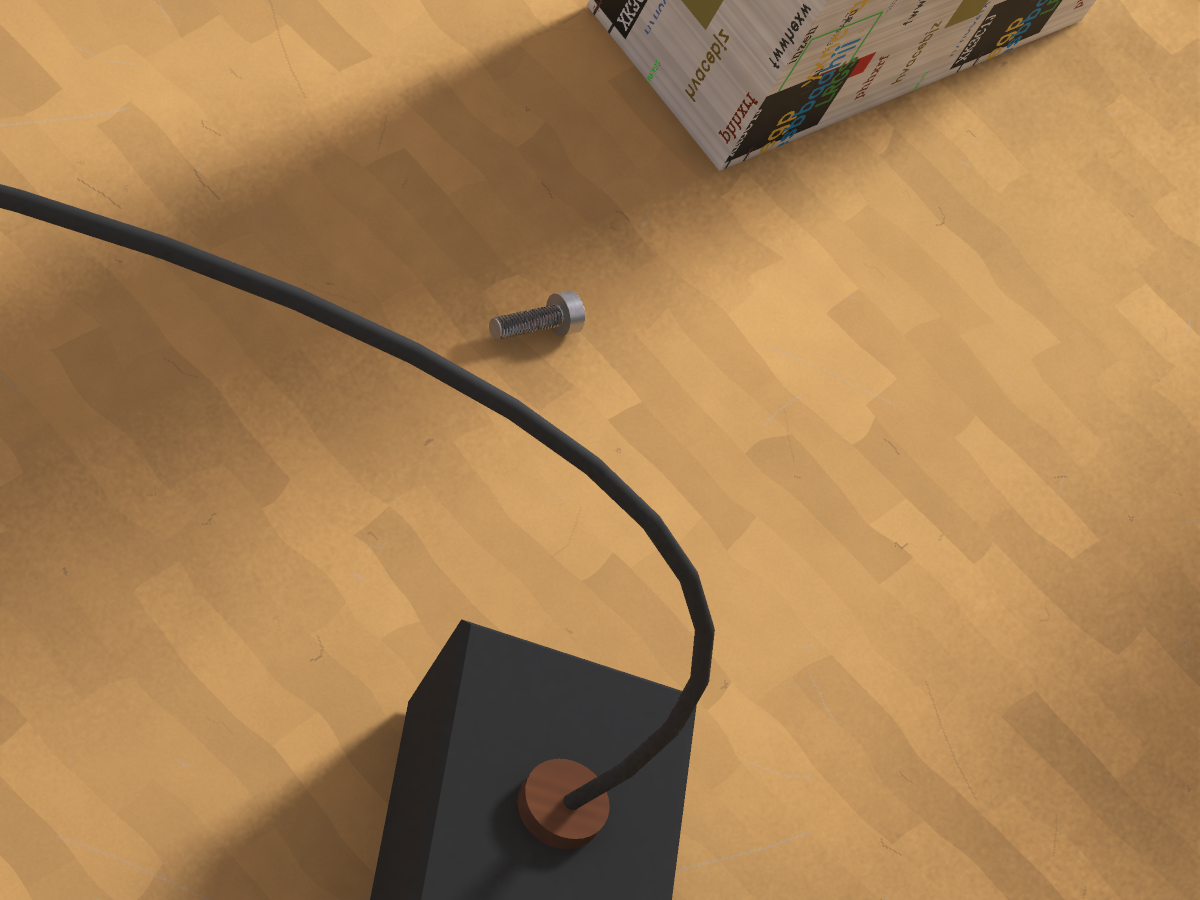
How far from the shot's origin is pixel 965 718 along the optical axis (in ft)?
2.75

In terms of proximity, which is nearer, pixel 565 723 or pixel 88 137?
pixel 565 723

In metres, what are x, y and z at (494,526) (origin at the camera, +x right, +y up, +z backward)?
(-0.026, -0.019, -0.817)

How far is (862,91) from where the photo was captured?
0.93 m

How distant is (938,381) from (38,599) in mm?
270

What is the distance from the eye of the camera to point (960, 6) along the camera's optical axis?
0.93m

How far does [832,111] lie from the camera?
93.2 centimetres

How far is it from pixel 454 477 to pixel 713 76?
152 mm

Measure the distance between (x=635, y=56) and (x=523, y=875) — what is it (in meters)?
0.29

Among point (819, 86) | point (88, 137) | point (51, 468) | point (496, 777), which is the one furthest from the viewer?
point (819, 86)

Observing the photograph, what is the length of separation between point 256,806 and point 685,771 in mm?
98

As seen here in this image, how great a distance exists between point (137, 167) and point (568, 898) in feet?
0.78

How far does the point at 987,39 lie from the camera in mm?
965

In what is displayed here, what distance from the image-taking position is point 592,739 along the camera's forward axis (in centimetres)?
73.9

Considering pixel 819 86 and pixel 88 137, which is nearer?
pixel 88 137

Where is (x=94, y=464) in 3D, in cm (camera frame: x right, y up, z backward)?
(-12.1, -0.3, -78.3)

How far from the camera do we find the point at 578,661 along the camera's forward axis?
75.0 cm

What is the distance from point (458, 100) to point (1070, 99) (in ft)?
0.67

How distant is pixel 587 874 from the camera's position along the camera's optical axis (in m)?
0.72

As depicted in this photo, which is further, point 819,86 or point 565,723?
point 819,86

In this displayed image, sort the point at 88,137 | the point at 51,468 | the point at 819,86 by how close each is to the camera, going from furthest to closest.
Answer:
1. the point at 819,86
2. the point at 88,137
3. the point at 51,468

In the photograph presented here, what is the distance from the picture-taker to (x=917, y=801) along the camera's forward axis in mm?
817

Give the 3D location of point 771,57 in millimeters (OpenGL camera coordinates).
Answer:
(46, 106, -881)
